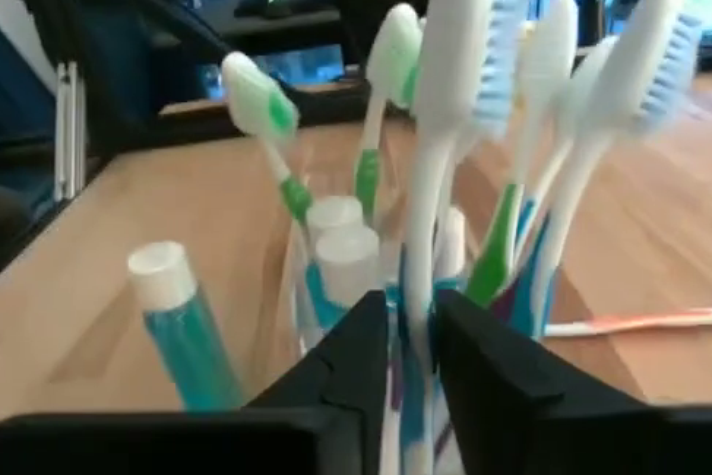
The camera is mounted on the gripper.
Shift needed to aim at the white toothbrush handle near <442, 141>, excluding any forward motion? Go 0.2 centimeters to the right and 4.0 centimeters up.
